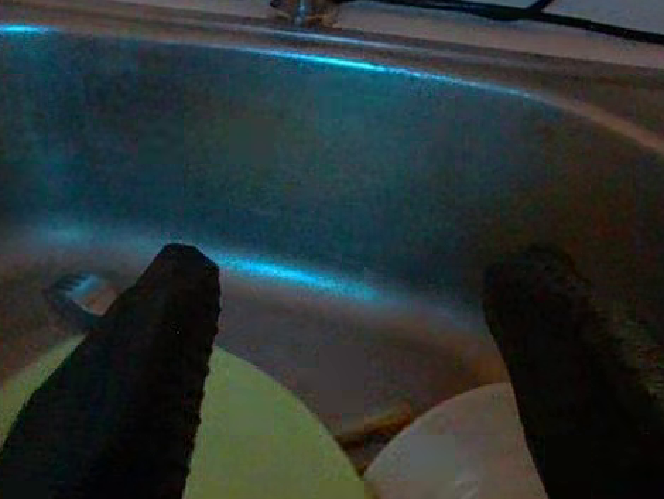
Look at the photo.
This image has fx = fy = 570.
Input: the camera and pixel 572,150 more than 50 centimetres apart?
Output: No.
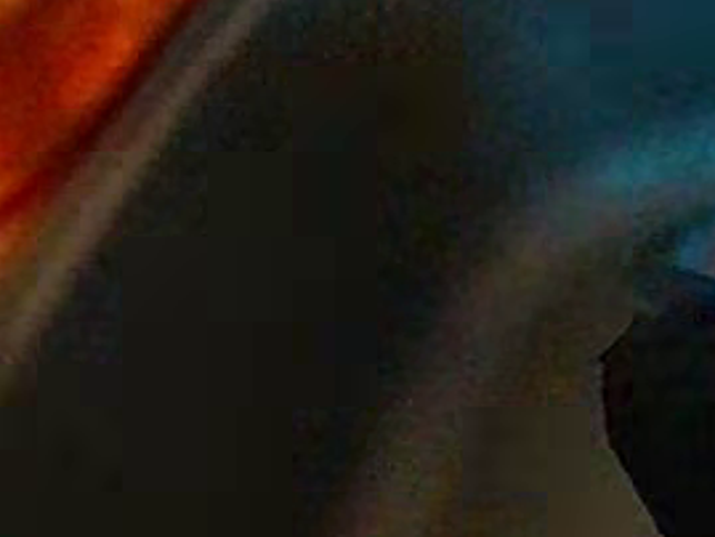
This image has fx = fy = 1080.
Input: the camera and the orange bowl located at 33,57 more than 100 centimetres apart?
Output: No.
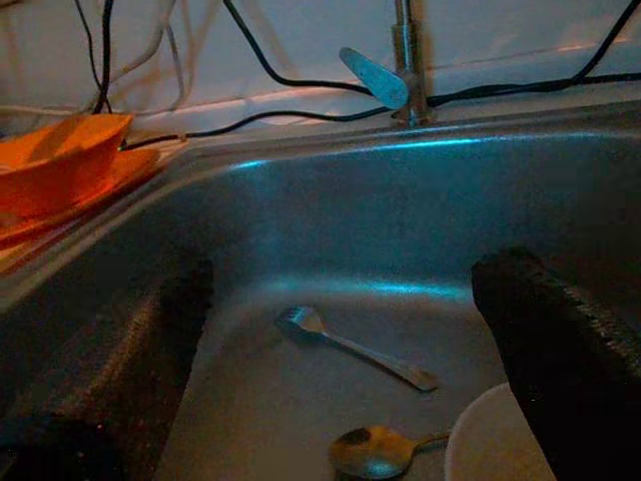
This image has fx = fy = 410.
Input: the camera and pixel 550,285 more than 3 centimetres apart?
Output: Yes.
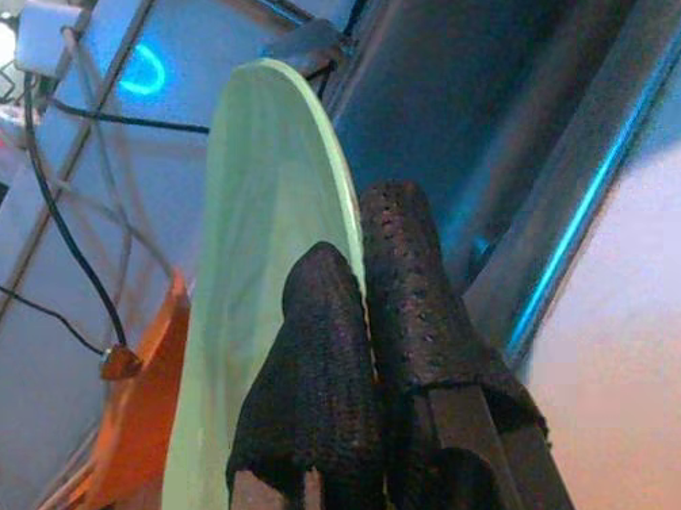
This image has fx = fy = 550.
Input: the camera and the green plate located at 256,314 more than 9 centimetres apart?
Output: Yes.
